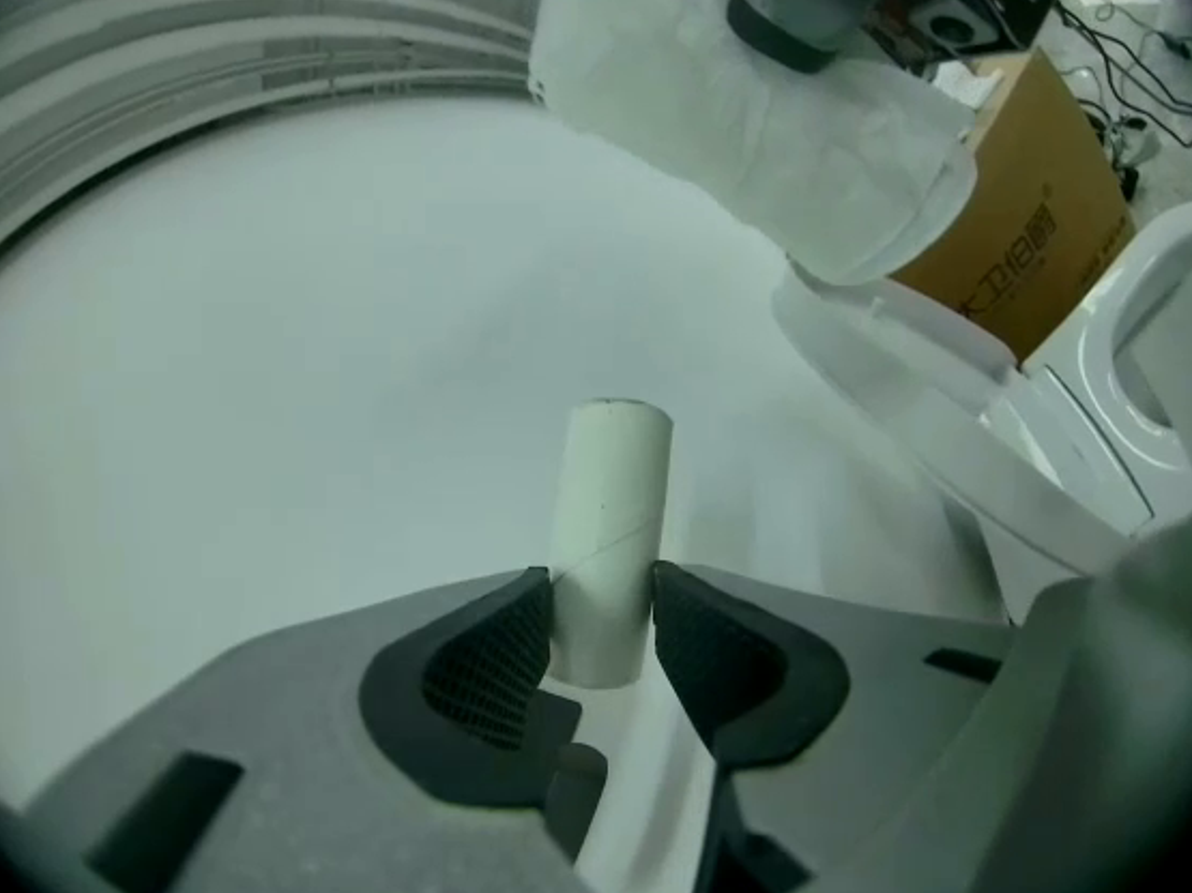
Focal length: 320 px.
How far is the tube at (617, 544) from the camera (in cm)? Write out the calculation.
True size ≈ 3.6 cm
Opposite edges: (553, 537), (658, 550)
Size in the image = √((658 − 553)² + (550 − 537)²) = 106 px
Depth = focal length × true size / size in the image = 320 × 3.6 / 106 = 10.9 cm
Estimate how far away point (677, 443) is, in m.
0.32
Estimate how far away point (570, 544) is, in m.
0.10
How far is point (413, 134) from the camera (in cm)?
73.4
